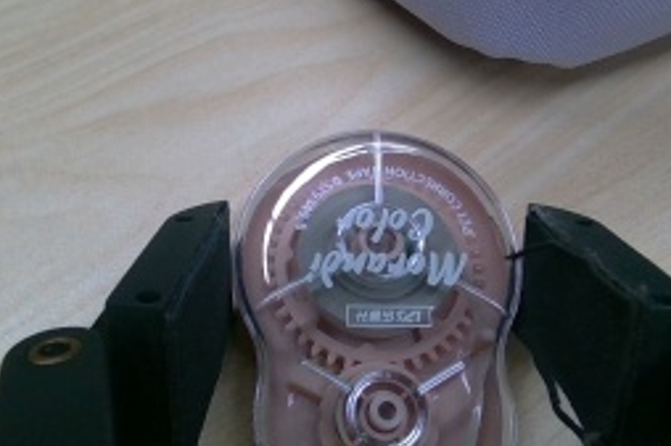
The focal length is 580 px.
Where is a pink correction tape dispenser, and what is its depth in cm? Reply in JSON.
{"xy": [379, 273], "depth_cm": 8.5}
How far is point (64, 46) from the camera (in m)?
0.14
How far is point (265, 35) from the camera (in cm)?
14.6
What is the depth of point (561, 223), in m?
0.09
